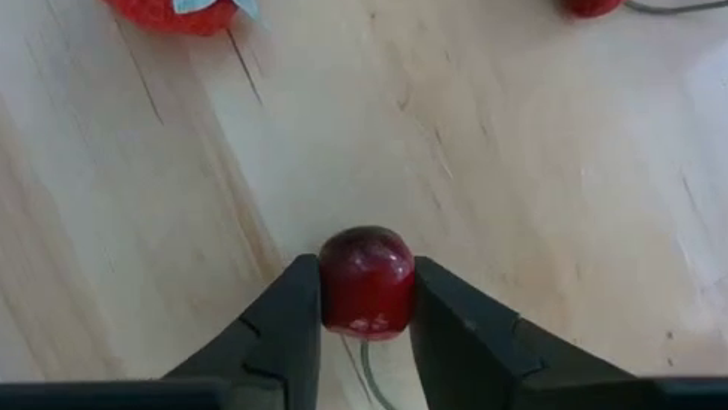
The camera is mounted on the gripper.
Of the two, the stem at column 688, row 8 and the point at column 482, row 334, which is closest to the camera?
The point at column 482, row 334.
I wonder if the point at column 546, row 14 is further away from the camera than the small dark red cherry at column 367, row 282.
Yes.
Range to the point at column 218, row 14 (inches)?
Roughly 3.7 in.
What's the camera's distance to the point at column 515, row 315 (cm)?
Roughly 7.8 cm.
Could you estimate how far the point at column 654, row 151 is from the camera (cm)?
Roughly 12.5 cm.
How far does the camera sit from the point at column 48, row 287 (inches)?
Roughly 4.3 in.
